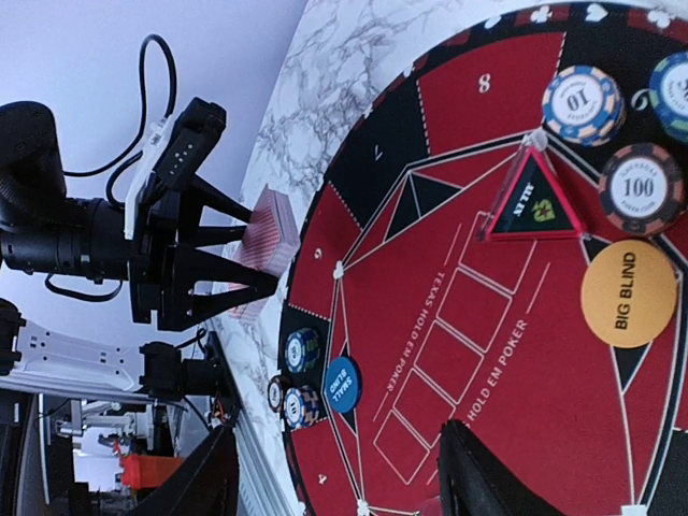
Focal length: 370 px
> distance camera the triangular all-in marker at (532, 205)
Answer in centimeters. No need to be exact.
18
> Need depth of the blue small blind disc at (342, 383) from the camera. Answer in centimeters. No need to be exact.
30
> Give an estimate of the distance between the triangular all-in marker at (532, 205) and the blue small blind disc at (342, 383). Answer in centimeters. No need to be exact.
20
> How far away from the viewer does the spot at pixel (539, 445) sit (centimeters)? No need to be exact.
15
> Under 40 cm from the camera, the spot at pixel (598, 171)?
yes
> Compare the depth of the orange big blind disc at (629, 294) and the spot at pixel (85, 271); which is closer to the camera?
orange big blind disc at (629, 294)
